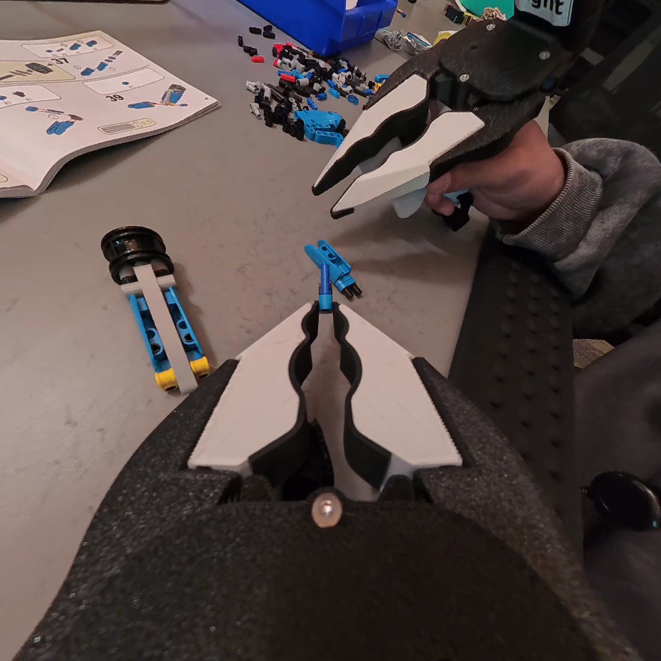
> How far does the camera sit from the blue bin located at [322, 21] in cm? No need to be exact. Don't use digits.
Thirty-seven centimetres.
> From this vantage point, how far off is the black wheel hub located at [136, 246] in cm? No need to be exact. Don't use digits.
Fifteen centimetres.
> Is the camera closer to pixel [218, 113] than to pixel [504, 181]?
Nope.
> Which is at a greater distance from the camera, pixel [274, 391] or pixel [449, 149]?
Pixel [449, 149].
